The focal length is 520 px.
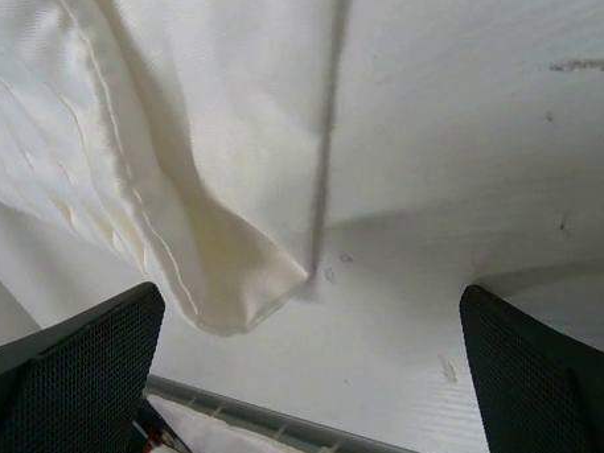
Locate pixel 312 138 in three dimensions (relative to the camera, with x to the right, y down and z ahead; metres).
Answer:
(0.003, -0.026, 0.151)

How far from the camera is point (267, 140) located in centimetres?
16.6

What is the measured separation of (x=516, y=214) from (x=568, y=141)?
2.3 cm

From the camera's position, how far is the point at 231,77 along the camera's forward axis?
6.26 inches

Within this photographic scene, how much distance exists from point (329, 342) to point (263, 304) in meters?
0.04

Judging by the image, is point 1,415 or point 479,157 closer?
point 1,415

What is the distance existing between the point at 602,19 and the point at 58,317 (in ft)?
2.22

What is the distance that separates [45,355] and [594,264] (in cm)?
11.4

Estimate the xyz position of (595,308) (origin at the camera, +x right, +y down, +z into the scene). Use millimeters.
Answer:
(70, 20, 119)

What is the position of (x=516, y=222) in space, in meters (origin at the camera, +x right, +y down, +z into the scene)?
(0.051, -0.001, 0.120)

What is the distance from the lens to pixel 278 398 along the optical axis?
11.98 inches

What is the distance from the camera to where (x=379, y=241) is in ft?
0.52

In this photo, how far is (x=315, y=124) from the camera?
147mm

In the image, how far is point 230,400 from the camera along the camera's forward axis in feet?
1.24

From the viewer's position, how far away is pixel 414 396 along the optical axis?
20.0 cm

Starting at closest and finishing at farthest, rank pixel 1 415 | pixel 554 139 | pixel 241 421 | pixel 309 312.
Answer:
pixel 1 415, pixel 554 139, pixel 309 312, pixel 241 421

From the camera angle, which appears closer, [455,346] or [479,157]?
[479,157]

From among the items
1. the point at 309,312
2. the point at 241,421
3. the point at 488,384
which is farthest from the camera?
the point at 241,421

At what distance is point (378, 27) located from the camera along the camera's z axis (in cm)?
11.5

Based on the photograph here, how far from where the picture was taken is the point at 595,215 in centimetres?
10.6

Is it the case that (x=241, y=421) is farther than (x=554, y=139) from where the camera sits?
Yes

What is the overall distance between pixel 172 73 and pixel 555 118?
12.5cm
